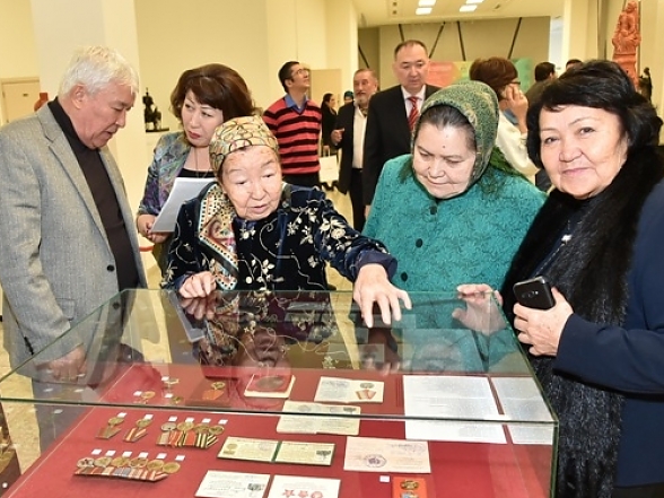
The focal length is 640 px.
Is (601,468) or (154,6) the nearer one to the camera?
(601,468)

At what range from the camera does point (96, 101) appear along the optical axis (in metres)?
2.11

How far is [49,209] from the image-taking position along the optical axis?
80.0 inches

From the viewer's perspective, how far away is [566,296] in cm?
143

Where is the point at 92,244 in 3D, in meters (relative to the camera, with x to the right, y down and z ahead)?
(-0.82, -0.02, 2.13)

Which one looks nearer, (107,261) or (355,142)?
(107,261)

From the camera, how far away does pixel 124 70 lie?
2.15 m

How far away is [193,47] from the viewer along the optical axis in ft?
26.3

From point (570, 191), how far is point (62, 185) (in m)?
1.55

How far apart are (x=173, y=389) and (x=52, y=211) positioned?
104 cm

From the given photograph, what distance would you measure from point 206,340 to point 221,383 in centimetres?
30

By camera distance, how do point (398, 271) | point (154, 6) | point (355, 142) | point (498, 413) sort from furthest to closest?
1. point (154, 6)
2. point (355, 142)
3. point (398, 271)
4. point (498, 413)

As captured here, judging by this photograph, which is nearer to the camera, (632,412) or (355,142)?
(632,412)

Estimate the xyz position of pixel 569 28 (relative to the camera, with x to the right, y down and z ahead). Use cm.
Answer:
(642, -595, 1744)

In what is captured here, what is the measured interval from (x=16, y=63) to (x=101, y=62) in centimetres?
979

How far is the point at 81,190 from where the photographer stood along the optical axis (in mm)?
2097

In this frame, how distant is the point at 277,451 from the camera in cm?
124

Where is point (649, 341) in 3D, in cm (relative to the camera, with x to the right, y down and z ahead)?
(62, 18, 126)

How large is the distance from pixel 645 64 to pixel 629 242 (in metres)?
15.1

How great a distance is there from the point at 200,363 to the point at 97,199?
106cm

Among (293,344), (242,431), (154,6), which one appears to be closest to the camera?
(242,431)

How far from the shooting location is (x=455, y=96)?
172cm

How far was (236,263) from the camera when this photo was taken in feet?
5.97
